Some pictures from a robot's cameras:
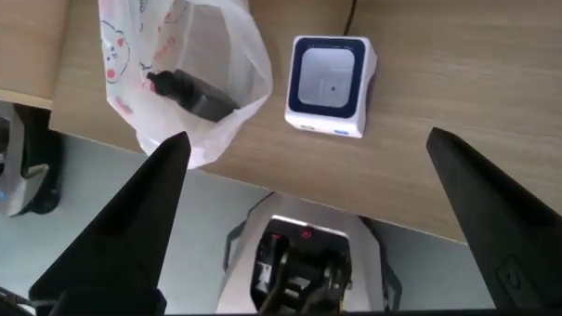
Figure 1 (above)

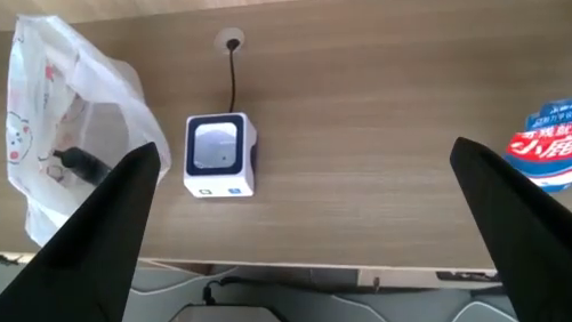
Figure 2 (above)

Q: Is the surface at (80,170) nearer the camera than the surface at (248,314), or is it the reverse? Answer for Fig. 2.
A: The surface at (80,170)
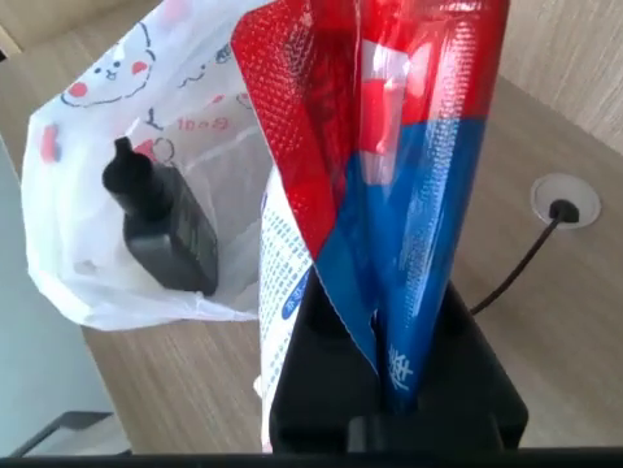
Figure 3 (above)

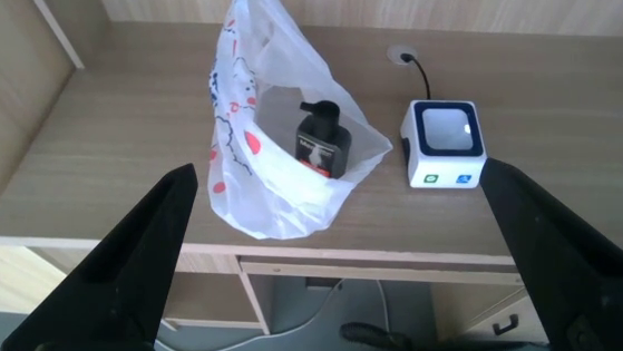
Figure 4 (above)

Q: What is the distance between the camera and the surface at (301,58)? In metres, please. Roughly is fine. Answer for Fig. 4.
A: Roughly 0.58 m
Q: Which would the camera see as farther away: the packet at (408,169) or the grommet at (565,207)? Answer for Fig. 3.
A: The grommet
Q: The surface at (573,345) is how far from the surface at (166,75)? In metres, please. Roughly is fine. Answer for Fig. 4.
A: Roughly 0.68 m
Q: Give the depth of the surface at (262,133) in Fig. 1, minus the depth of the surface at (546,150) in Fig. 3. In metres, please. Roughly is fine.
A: 0.07 m
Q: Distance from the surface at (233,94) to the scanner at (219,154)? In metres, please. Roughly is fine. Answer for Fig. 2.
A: Roughly 0.15 m
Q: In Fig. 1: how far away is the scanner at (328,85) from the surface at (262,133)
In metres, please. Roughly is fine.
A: Roughly 0.14 m
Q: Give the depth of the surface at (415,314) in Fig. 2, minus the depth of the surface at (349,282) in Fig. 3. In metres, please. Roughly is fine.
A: 1.10 m
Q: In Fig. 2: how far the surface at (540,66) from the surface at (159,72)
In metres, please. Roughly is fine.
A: Roughly 0.63 m
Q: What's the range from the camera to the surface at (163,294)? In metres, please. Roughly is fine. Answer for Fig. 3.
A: Roughly 0.30 m
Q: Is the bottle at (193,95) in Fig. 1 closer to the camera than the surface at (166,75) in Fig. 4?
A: Yes
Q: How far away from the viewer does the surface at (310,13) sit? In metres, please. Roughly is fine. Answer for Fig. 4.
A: Roughly 0.72 m
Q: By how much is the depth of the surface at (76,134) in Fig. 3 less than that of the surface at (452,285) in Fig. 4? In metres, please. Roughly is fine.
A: 0.70 m
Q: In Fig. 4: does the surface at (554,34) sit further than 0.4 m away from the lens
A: Yes
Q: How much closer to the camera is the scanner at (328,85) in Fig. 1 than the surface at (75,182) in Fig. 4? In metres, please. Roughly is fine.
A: 0.16 m
